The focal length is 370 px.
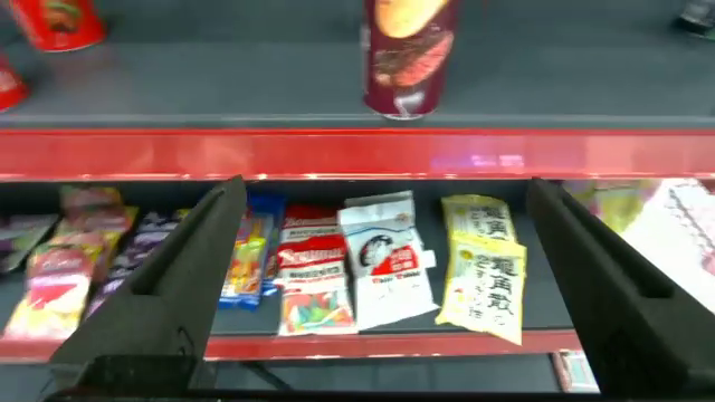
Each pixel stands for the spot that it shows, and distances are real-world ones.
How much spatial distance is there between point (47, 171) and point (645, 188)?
0.840 m

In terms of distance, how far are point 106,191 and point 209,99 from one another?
597mm

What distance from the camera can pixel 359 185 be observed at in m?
0.757

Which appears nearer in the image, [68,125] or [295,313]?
[68,125]

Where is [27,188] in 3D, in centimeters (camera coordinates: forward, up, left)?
(76.1, 3.0, 68.0)

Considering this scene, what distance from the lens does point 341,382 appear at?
912 mm

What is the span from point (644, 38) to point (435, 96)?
0.316 meters

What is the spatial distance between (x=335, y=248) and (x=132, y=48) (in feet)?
1.354

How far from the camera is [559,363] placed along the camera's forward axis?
3.070 ft

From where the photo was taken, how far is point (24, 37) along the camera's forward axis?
0.404 metres

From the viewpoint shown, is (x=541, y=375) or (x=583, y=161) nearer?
(x=583, y=161)

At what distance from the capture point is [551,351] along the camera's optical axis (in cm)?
62.6

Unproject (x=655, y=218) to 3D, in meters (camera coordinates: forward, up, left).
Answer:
(0.683, -0.029, -0.552)

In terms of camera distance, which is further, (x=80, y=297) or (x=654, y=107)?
(x=80, y=297)

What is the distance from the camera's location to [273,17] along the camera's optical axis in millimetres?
436

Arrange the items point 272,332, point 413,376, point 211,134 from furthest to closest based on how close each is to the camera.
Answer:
point 413,376 → point 272,332 → point 211,134

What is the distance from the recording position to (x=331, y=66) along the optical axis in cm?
35.0

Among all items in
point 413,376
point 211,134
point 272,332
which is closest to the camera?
point 211,134

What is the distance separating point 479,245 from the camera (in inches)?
27.20

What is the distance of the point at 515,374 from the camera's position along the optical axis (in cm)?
92.2

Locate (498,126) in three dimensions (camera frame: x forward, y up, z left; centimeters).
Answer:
(28.7, 5.9, -11.0)

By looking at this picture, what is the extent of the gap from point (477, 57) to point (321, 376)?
82.3cm

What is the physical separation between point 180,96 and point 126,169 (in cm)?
7.6
